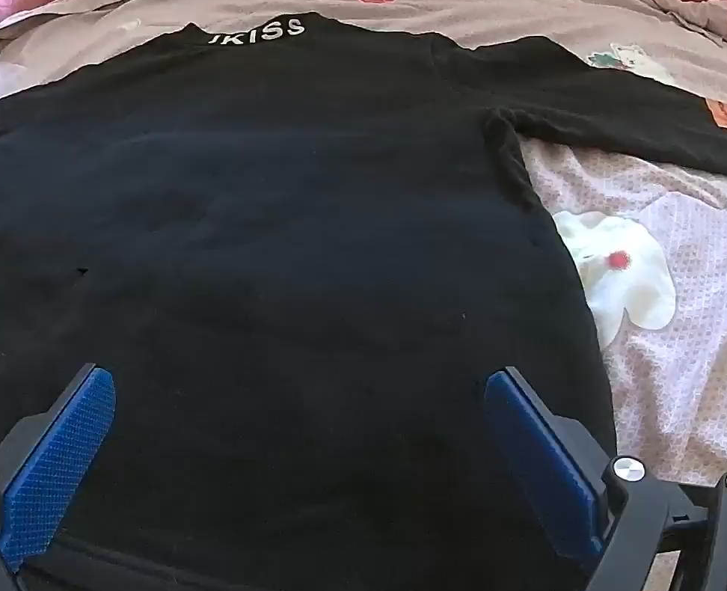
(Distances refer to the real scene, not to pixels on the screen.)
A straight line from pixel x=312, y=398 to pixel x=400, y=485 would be 4.6 cm long.
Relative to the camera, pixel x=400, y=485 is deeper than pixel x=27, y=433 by 7.5 cm.
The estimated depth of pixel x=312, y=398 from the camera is 16.6 cm.
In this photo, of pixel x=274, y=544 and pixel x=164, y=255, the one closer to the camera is pixel x=274, y=544.
